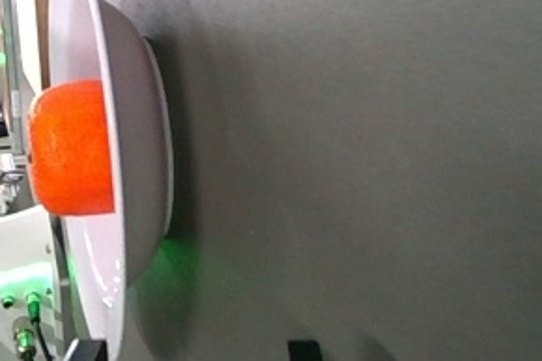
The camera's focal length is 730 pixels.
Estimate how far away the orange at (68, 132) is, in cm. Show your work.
Actual size ~ 6.3 cm
Endpoints: (66, 83), (74, 216)
Size in the image = sqrt((74 - 66)**2 + (216 - 83)**2) = 133 px
Depth = focal length * actual size / size in the image = 730 * 6.3 / 133 = 34.6 cm
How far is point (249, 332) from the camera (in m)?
0.249
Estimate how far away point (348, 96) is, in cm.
16.7
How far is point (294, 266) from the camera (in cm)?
20.6
